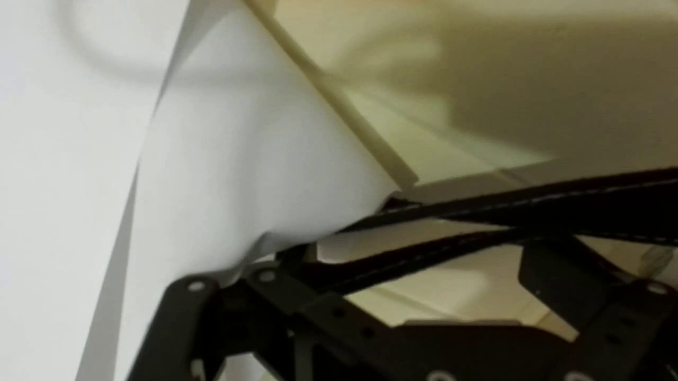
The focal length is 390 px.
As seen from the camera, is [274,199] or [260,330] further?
[274,199]

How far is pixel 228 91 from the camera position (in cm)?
14.5

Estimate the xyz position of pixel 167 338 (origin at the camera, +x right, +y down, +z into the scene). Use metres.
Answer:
(-0.039, 0.033, 0.087)

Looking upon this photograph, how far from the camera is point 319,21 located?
144 mm

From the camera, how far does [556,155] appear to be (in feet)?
0.557

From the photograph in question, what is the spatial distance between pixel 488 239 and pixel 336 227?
0.191 feet

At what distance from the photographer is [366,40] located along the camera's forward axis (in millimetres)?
147

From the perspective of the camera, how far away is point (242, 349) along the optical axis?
114 mm

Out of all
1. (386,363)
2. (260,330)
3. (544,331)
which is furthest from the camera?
(260,330)

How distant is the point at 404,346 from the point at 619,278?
0.078 m

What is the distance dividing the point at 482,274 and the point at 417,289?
0.034m

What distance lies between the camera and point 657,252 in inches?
6.91

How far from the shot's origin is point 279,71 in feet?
0.475

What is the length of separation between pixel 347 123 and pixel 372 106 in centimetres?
1.2

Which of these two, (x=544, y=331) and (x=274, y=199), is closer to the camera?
(x=544, y=331)

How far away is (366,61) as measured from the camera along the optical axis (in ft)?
0.492

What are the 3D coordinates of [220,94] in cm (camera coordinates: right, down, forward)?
(-4.5, -3.6, 14.5)

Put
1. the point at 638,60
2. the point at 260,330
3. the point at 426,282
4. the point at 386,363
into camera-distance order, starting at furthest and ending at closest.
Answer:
1. the point at 426,282
2. the point at 638,60
3. the point at 260,330
4. the point at 386,363

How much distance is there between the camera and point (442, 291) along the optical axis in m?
0.202

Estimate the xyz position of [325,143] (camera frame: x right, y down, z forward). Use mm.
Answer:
(-7, -19, 153)

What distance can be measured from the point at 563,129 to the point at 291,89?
11.5 cm

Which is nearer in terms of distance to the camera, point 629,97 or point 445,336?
point 445,336

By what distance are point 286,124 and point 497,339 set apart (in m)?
0.103
